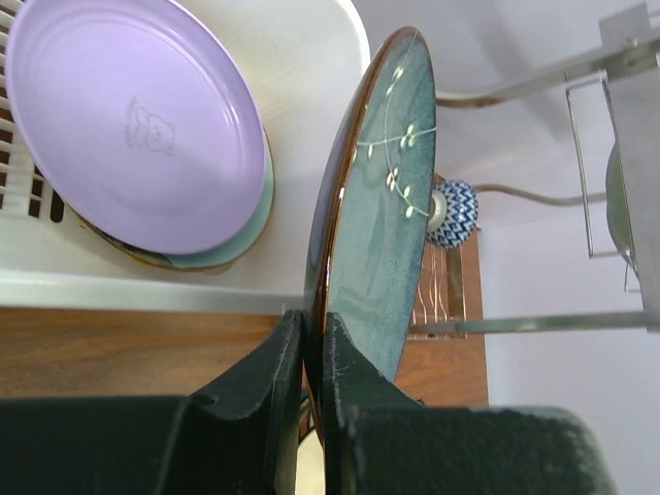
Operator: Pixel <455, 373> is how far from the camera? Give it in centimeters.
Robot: 81.4 centimeters from the camera.
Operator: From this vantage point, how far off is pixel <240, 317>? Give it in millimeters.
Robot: Somewhere near 420 millimeters.
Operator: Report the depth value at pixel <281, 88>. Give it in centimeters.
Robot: 39.8 centimeters, roughly.
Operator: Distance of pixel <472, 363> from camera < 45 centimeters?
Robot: No
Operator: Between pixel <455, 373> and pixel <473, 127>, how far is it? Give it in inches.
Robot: ~19.1 inches
